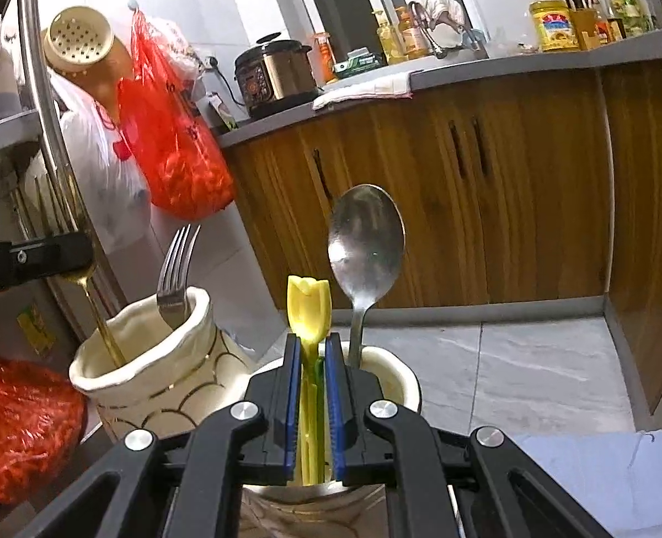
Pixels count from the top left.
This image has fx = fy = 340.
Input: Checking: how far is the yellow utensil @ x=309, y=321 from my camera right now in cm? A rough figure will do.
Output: ~13 centimetres
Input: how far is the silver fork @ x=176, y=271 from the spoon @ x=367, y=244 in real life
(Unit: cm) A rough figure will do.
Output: ~10 centimetres
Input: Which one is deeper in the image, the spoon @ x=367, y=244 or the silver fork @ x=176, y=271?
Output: the silver fork
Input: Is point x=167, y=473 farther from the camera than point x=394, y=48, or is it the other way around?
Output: point x=394, y=48
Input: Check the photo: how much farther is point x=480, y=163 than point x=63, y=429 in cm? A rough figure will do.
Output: ~49 centimetres
